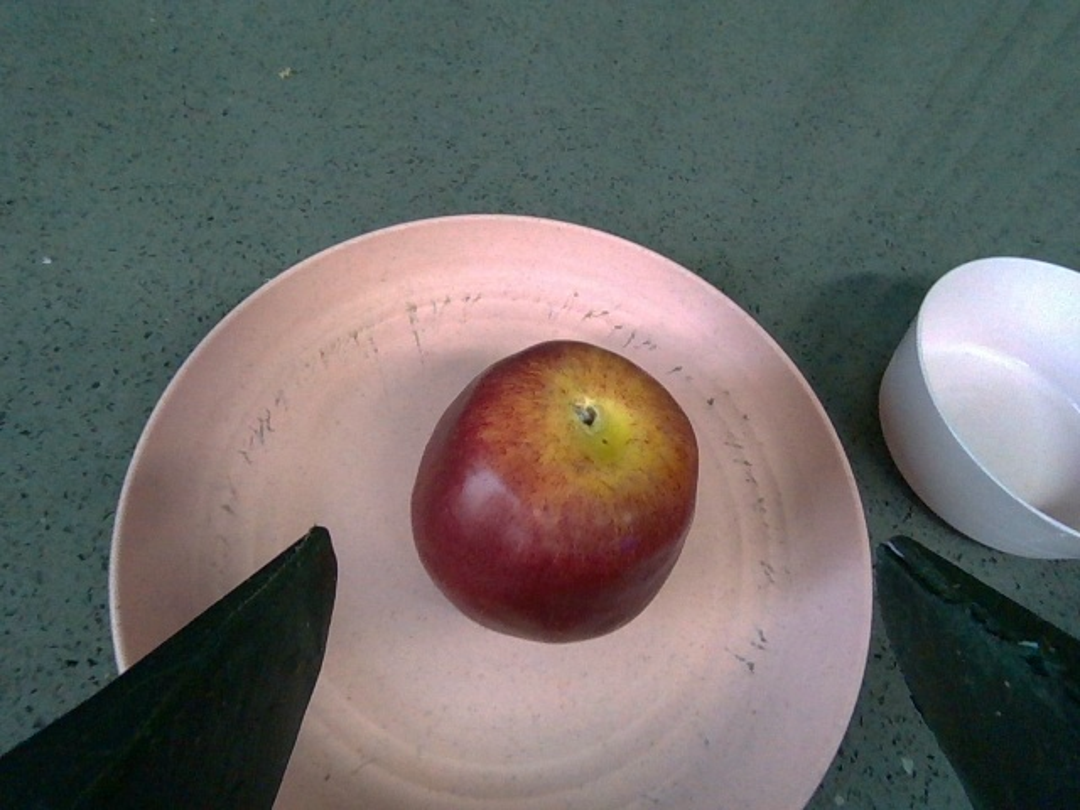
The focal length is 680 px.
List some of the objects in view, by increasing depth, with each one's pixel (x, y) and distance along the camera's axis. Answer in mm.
1. red apple: [554, 496], 154 mm
2. pink plate: [318, 399], 236 mm

